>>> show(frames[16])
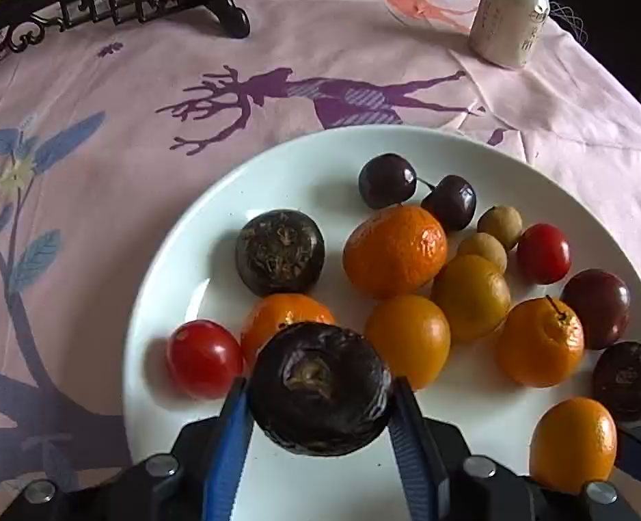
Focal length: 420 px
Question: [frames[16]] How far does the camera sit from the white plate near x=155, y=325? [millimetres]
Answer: 155 mm.

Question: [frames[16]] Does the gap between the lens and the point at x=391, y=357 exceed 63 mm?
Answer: Yes.

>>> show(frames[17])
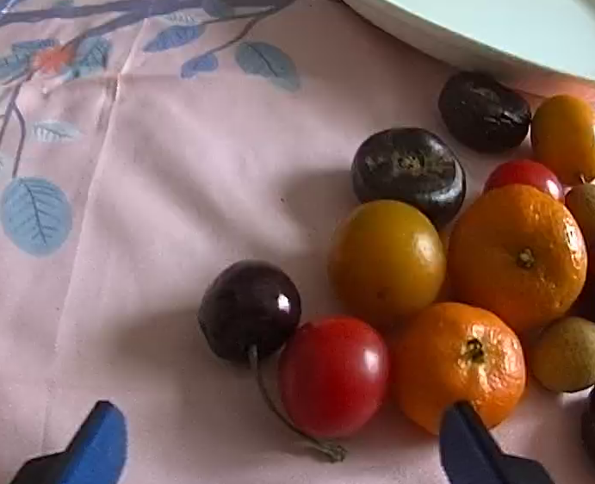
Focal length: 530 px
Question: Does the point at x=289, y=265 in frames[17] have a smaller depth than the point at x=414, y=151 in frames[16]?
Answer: Yes.

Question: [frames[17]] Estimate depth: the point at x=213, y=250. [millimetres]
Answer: 175 mm.

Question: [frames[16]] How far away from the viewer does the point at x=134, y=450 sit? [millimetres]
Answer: 123 mm.

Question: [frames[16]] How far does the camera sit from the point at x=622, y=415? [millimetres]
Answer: 153 mm.

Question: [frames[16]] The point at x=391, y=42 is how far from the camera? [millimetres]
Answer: 346 mm.

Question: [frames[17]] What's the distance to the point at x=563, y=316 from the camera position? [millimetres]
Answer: 159 mm.

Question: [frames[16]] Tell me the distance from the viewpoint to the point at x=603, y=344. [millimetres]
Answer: 168 mm.

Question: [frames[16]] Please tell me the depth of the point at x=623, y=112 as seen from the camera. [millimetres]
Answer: 322 mm.

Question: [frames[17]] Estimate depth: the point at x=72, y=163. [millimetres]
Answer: 195 mm.

